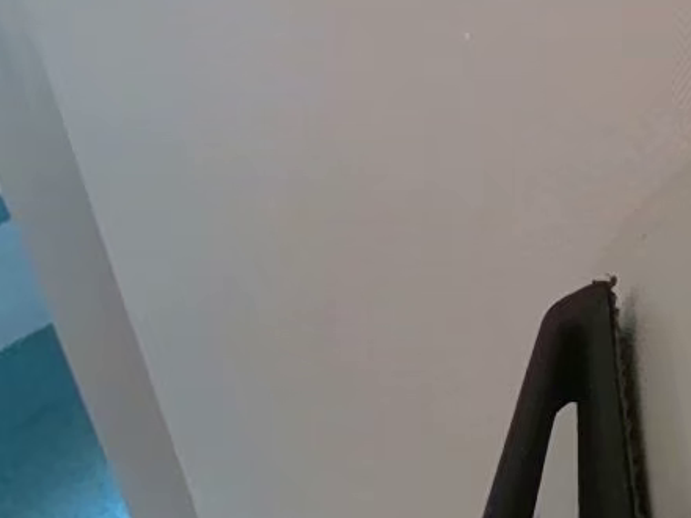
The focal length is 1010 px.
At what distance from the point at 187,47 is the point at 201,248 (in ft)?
0.521

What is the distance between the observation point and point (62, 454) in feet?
5.506

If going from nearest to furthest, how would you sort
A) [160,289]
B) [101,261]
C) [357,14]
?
[357,14] < [160,289] < [101,261]

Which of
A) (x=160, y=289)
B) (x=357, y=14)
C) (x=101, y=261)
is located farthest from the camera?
(x=101, y=261)

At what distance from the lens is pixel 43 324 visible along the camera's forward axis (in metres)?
2.028

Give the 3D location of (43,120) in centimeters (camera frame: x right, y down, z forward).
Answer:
(-23.0, -10.5, 86.6)

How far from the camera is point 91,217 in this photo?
87.5cm

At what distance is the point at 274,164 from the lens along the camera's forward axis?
18.51 inches

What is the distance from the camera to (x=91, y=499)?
5.154 feet

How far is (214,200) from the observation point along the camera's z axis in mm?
577

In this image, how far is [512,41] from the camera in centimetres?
27.7

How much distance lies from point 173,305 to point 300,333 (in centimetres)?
25.1

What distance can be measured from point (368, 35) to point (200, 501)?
2.409ft

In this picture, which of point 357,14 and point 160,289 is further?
point 160,289

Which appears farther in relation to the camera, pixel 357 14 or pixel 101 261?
pixel 101 261

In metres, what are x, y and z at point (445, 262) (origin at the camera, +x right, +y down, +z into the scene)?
(0.036, 0.002, 0.357)

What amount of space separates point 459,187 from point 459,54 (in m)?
0.047

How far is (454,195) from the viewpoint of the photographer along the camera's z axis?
33.6 cm

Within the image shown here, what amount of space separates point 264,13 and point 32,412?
150.8 cm

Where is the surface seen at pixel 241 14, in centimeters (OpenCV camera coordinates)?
(-3.9, -9.6, 43.2)

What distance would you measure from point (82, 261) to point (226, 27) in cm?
56.1

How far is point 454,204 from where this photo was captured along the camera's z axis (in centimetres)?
33.8
